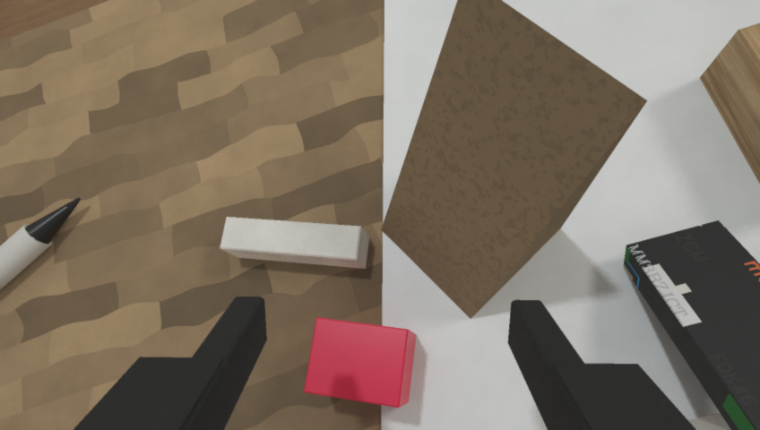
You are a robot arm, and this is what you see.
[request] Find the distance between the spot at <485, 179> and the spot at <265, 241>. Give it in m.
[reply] 0.125 metres
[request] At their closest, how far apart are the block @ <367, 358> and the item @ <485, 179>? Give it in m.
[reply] 0.026 metres
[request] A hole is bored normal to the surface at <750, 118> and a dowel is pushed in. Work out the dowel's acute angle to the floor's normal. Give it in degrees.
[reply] 90 deg
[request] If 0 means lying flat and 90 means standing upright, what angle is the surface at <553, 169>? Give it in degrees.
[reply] 63 deg
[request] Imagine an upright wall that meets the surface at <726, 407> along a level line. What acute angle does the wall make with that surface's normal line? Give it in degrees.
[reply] 90 deg
